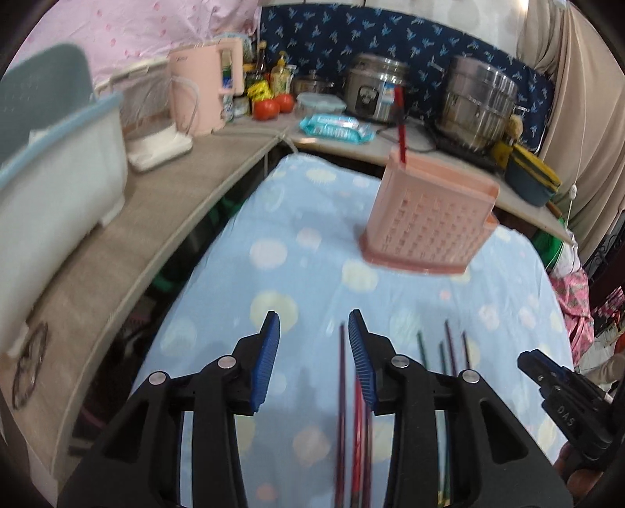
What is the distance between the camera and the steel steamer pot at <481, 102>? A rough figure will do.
around 0.50 m

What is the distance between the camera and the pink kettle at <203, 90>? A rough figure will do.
around 0.42 m

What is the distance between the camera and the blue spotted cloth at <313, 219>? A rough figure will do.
around 0.37 m

